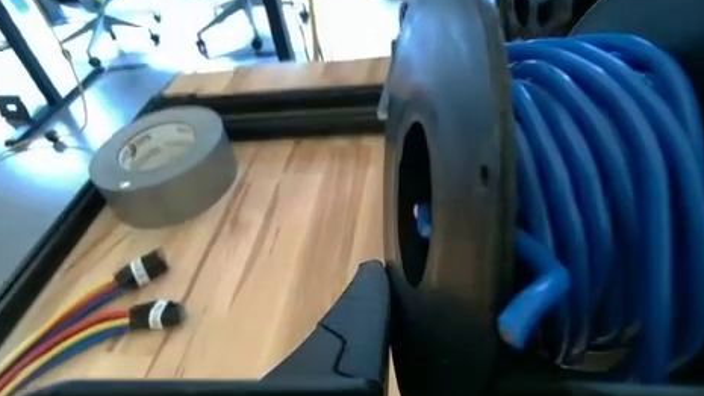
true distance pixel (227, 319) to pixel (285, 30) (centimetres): 205.0
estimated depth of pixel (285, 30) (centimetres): 222.2
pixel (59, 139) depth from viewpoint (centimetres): 239.0
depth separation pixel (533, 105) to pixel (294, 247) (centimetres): 33.9
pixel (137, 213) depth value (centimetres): 45.3
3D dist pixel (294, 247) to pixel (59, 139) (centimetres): 245.2
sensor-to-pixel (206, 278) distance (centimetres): 40.3
